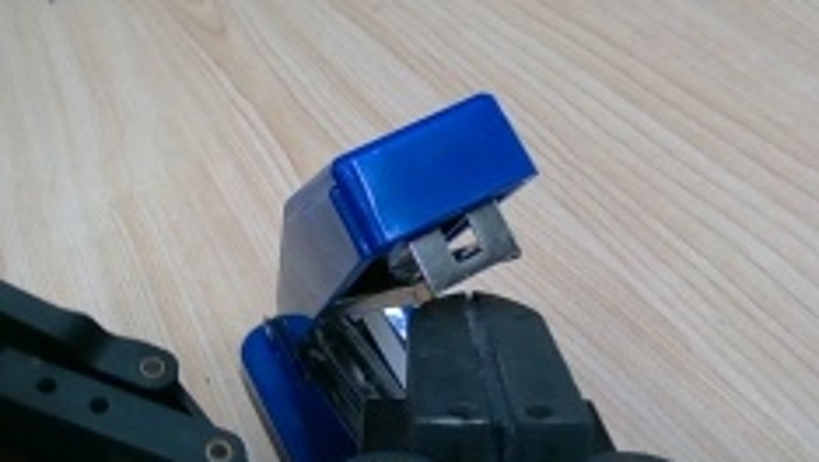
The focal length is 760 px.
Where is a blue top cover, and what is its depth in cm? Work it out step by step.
Position in the image: (449, 162)
Opposite edges: (354, 153), (408, 239)
Span in pixels = sqrt((408 - 354)^2 + (239 - 153)^2) = 102 px
Real span: about 1.3 cm
Distance from the camera = focal length * real span / span in pixels = 760 * 1.3 / 102 = 9.7 cm
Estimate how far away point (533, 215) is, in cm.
24.6
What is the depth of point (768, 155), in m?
0.252
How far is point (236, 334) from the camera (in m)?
0.227
